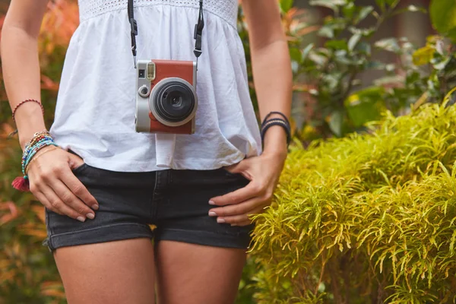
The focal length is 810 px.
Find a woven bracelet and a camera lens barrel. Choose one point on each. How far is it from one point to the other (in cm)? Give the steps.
Woven bracelet: at (23, 102), depth ≈ 127.8 cm
Camera lens barrel: at (173, 101), depth ≈ 123.2 cm
Difference across the image ≈ 23.9 cm
Depth difference = 127.8 − 123.2 = 4.6 cm
Straight-line distance = √(difference across the image² + depth difference²) = √(23.9² + 4.6²) = 24.3 cm
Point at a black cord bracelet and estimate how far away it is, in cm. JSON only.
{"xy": [277, 123], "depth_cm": 140.1}
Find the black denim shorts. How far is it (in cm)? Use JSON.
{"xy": [151, 207], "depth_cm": 125.5}
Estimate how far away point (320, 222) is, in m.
1.270
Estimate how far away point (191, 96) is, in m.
1.225
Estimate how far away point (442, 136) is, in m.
1.406
